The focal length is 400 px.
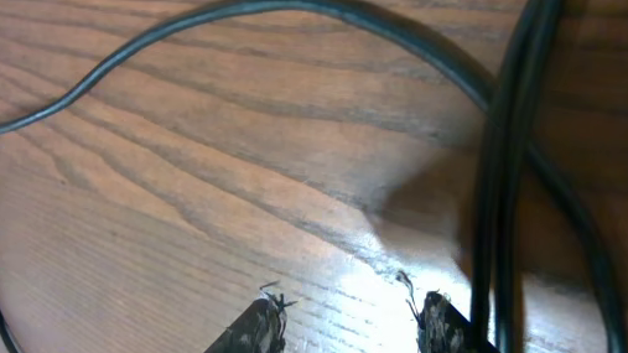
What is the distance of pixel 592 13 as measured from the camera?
8.2cm

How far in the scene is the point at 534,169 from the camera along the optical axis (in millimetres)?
92

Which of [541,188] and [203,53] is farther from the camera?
[203,53]

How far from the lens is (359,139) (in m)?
0.12

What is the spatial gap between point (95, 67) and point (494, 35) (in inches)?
6.21

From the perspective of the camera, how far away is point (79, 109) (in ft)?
0.63

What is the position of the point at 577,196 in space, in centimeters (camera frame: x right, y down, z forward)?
(6.0, 0.5, 8.8)

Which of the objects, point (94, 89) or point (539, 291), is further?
point (94, 89)

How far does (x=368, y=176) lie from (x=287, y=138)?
0.03 m

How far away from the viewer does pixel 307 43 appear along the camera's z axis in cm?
12.0

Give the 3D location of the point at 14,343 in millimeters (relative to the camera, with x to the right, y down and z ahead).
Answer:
(-209, 117, 287)

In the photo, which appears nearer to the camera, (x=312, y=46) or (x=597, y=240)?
(x=597, y=240)

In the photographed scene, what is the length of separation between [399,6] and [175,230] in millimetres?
122

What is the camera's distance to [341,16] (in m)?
0.11

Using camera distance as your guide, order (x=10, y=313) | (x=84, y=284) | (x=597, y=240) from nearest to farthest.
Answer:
1. (x=597, y=240)
2. (x=84, y=284)
3. (x=10, y=313)

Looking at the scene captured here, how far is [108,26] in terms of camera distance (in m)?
0.17

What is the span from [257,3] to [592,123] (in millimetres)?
99

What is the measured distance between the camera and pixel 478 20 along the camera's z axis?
3.70 inches

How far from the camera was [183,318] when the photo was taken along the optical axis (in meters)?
0.18

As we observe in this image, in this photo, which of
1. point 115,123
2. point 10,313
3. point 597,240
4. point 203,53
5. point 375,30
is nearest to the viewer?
point 597,240

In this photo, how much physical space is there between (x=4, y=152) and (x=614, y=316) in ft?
0.96

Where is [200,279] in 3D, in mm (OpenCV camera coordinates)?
(-46, 42, 166)

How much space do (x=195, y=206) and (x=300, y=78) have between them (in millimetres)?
69
